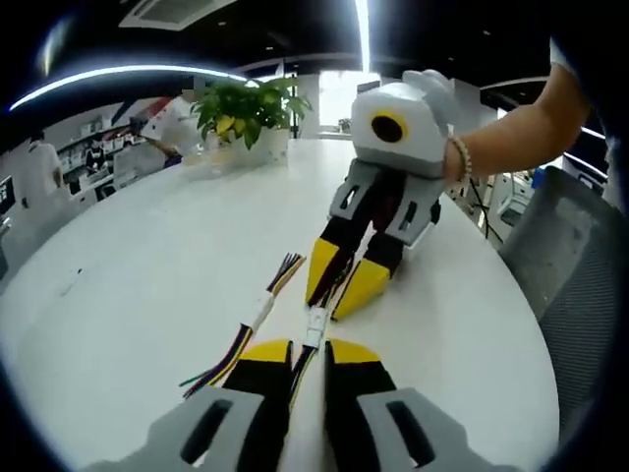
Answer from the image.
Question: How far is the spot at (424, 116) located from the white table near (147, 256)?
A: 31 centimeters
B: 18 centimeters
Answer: A

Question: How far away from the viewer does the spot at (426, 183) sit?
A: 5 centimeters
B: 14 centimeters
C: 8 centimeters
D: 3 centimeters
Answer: B

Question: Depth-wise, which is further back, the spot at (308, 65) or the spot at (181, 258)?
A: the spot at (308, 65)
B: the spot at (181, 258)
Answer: A

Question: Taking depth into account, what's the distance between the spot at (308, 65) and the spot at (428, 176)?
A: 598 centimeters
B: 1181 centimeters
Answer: A

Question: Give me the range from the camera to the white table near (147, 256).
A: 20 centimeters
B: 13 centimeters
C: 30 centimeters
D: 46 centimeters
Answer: A

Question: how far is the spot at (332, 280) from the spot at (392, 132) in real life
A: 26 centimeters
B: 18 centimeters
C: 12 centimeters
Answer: C

